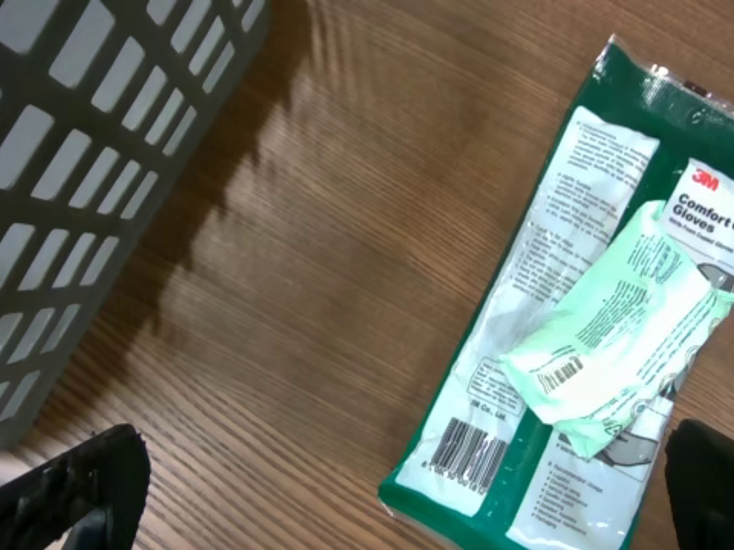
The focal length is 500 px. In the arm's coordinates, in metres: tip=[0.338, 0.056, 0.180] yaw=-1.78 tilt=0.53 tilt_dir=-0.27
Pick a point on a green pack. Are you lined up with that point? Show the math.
Green pack: pixel (490, 482)
Spot straight below the gripper: (395, 359)
Error right in the picture ≈ 0.052 m
Error up in the picture ≈ -0.065 m
Picture right, in the arm's axes = (cos(yaw), sin(yaw)) = (cos(-1.78), sin(-1.78)) = (-0.208, -0.978)
Picture up, in the arm's axes = (-sin(yaw), cos(yaw)) = (0.978, -0.208)
Move = error right × picture right + error up × picture up = 0.052 × (-0.208, -0.978) + (-0.065) × (0.978, -0.208) = (-0.074, -0.037) m
New position = tip + move = (0.338, 0.056) + (-0.074, -0.037) = (0.264, 0.019) m
Length of the move = √((-0.074)² + (-0.037)²) = 0.083 m
Lined up (within 0.02 m)? 0.083 ≥ 0.02, so no
